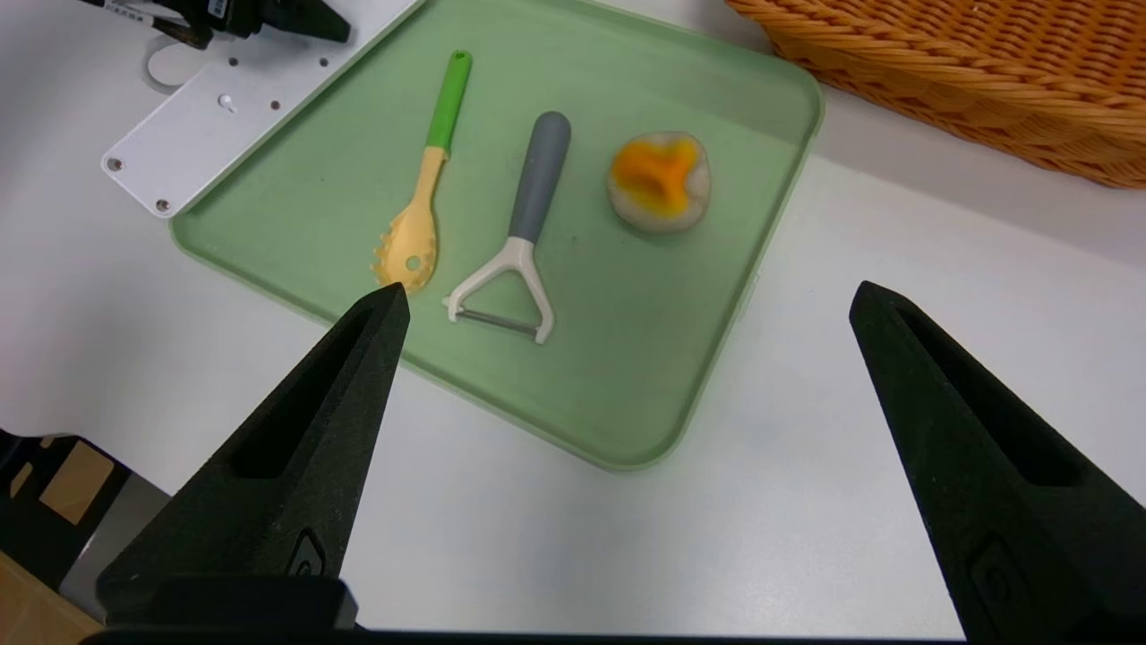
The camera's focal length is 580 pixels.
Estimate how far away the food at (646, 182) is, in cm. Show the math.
True span: about 5.8 cm
Endpoints: (607, 182), (710, 182)
Span in pixels = 710 - 607 = 103 px
Distance = focal length * true span / span in pixels = 580 * 5.8 / 103 = 32.7 cm
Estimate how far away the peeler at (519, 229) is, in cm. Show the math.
True span: about 13.6 cm
Endpoints: (496, 325), (549, 112)
Span in pixels = sqrt((549 - 496)^2 + (325 - 112)^2) = 219 px
Distance = focal length * true span / span in pixels = 580 * 13.6 / 219 = 36.0 cm
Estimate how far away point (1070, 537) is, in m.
0.064
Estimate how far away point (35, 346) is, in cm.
41.0
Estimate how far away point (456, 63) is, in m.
0.392
